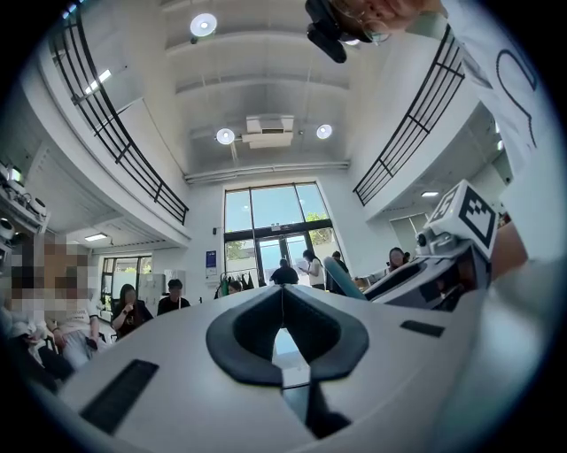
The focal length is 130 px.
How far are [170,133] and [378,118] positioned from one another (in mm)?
5738

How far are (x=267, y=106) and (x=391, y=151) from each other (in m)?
3.67

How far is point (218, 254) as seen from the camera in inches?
123.41

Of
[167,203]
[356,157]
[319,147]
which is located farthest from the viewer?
[319,147]

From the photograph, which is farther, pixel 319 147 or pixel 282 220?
pixel 319 147

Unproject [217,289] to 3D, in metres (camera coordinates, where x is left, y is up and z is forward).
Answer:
(1.476, -1.513, 2.687)

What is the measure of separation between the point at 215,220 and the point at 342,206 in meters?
3.87

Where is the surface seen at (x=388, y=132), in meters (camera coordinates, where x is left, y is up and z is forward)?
(-2.733, 2.363, 2.492)

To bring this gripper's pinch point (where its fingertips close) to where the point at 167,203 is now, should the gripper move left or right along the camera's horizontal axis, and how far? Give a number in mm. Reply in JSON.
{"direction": "left", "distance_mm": 2840}

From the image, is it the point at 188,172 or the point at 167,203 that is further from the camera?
the point at 188,172

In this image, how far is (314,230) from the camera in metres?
3.89

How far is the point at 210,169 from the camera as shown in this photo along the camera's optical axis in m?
4.17

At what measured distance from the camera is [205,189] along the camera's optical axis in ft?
13.05

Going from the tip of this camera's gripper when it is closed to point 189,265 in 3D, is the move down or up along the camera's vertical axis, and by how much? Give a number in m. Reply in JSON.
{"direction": "down", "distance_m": 1.024}

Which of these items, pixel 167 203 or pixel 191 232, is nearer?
pixel 167 203

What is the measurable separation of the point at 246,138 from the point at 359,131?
352.6cm

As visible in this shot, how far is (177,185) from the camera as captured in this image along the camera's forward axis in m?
3.25

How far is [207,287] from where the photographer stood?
2757 mm

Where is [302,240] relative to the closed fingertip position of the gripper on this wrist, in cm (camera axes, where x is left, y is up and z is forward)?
(-56.4, -41.8, 362.2)

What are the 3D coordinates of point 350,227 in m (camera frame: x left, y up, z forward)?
(-2.043, -0.127, 3.755)

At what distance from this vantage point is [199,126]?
10.485 feet

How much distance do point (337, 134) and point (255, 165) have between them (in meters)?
3.30

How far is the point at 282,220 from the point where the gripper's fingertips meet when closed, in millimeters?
3872

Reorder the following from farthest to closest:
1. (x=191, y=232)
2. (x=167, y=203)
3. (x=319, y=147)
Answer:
1. (x=319, y=147)
2. (x=191, y=232)
3. (x=167, y=203)

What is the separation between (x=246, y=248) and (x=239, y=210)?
4.139 feet

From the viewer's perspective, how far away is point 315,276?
2.19 meters

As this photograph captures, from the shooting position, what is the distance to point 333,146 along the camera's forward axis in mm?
4665
